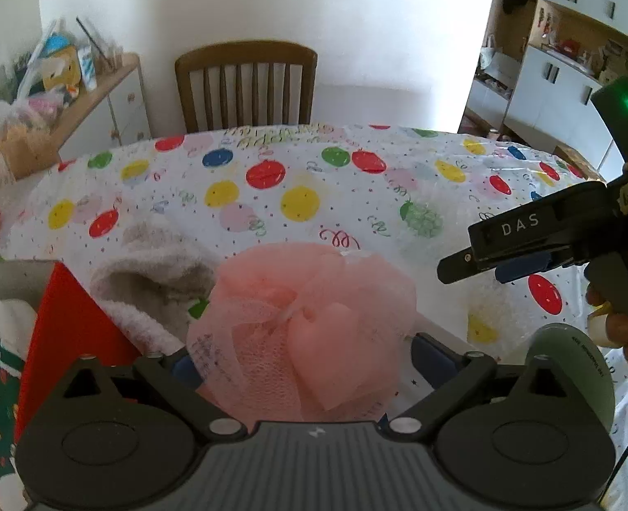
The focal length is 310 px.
what is distance of the cluttered sideboard at (109, 91) to the camera
Use a full sentence.
=> Relative to the camera, the cluttered sideboard at (109, 91) sits at a depth of 21.0 inches.
Measure how much further back the balloon-print tablecloth at (278, 181) is relative to the fluffy white cloth at (155, 271). Use a full sentence.
=> In this image, the balloon-print tablecloth at (278, 181) is behind the fluffy white cloth at (155, 271) by roughly 5.0 inches.
Distance from camera: which is greater, the spot at pixel (122, 98) or the wooden chair at (247, 53)? Use a full sentence.
=> Seen from the camera, of the spot at pixel (122, 98) and the wooden chair at (247, 53) the further one is the wooden chair at (247, 53).
hey which is further back, the spot at pixel (474, 423) or the red box at (73, 317)
Use a full sentence.
=> Of the spot at pixel (474, 423) and the red box at (73, 317), the more distant from the viewpoint is the red box at (73, 317).
Camera-wise, the spot at pixel (455, 121) or the spot at pixel (148, 184), which is closer? Use a full sentence.
=> Of the spot at pixel (455, 121) and the spot at pixel (148, 184), the camera is closer to the spot at pixel (148, 184).
